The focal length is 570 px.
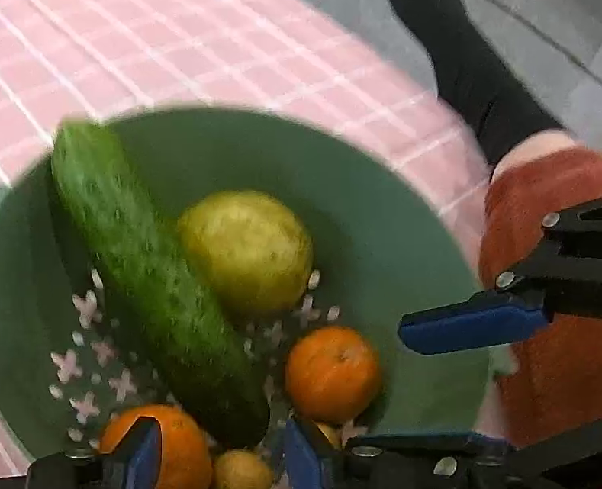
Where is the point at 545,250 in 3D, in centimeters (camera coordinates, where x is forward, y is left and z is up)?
(17.9, -8.3, -0.1)

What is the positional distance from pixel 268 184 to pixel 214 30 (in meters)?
0.233

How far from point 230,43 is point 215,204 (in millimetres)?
246

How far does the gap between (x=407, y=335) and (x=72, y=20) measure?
1.244 ft

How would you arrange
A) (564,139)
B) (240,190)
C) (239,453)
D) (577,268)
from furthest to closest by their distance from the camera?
(564,139) → (240,190) → (239,453) → (577,268)

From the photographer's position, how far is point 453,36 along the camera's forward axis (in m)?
0.459

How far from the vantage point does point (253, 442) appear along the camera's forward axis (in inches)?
9.23

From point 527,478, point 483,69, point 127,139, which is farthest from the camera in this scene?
point 483,69

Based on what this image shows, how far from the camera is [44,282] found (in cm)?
22.7

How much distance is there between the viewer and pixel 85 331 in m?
0.251

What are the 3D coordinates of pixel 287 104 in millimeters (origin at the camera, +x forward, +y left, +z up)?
(409, 8, 102)

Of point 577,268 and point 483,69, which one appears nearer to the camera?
point 577,268

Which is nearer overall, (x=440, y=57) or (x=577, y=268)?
(x=577, y=268)

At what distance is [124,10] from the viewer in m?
0.442

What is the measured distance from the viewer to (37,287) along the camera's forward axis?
0.727 ft

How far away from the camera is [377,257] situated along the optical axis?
0.905 feet

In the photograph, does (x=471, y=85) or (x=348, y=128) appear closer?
(x=348, y=128)

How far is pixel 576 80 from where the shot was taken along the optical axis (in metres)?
1.694

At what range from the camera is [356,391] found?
0.238 m

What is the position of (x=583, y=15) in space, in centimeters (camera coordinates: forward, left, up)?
(223.5, -131.7, 105.4)

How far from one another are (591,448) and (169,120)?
0.688ft

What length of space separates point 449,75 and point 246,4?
193 mm

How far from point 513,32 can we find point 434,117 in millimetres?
1582
